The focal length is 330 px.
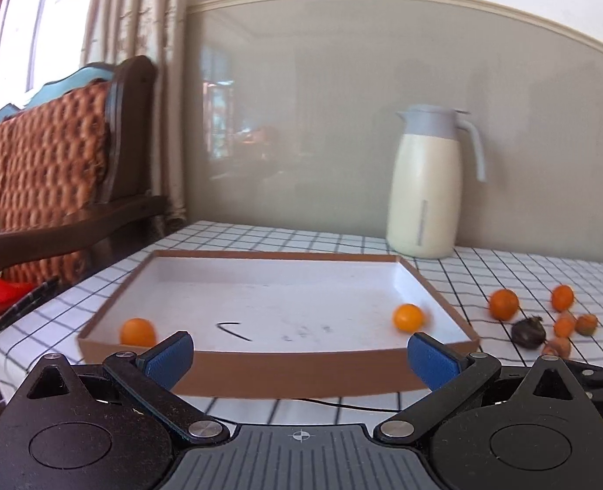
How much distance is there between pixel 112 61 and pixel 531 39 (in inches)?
39.88

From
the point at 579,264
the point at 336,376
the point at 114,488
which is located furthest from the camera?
the point at 579,264

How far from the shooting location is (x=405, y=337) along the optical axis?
1.044ft

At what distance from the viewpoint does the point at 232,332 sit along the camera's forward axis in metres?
0.32

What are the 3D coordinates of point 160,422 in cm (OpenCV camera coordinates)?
(-3.2, 4.0, 6.2)

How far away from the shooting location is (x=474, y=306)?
0.39m

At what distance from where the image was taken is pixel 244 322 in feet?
1.11

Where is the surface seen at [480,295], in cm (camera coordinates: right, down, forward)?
(26.0, 7.1, 42.2)

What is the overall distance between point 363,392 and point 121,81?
0.71 m

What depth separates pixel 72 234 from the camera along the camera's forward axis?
43.4 cm

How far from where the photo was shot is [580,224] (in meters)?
0.58

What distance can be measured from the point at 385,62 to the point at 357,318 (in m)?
0.54

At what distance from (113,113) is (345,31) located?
1.726ft

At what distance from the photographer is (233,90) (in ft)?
2.26

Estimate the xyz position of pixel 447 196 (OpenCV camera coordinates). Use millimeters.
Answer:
(255, -85, 527)

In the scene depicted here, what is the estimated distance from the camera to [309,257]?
42.6 cm

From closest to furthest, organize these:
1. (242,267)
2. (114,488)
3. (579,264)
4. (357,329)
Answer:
(114,488), (357,329), (242,267), (579,264)

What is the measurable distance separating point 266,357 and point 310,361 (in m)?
0.03

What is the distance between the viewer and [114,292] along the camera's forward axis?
28.5 cm

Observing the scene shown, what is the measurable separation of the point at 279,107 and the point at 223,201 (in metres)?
0.26

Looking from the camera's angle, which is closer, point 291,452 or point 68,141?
point 291,452

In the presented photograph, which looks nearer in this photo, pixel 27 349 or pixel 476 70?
pixel 27 349
